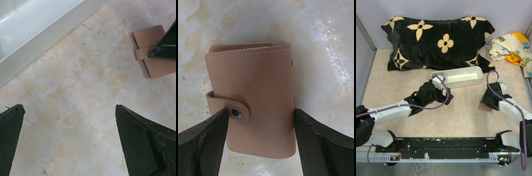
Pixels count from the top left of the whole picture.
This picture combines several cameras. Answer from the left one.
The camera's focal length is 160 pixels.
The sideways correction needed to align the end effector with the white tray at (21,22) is 88 mm left.
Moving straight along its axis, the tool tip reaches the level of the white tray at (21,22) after 197 mm.
